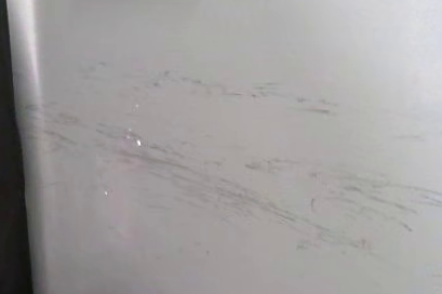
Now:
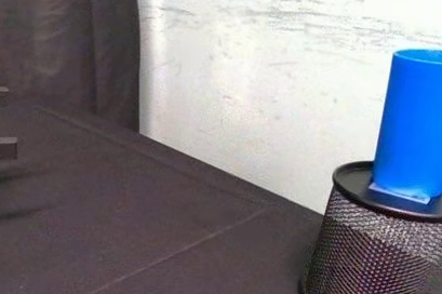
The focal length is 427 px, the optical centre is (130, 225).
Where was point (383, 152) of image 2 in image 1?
out of view
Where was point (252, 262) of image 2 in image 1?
out of view
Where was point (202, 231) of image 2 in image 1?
out of view
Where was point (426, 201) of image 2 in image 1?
out of view
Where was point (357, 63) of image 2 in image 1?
[221, 220]
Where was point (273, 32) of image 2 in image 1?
[146, 176]
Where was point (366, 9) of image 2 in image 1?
[224, 172]
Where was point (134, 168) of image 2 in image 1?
out of view
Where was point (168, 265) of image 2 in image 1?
out of view
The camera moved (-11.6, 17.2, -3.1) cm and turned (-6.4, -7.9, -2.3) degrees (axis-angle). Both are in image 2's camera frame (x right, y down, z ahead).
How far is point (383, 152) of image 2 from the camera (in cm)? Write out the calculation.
Match in image 1: out of view, so can't triangulate
Depth ≈ 27.5 cm
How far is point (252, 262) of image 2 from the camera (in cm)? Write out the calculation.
Match in image 1: out of view, so can't triangulate
Depth ≈ 37.1 cm
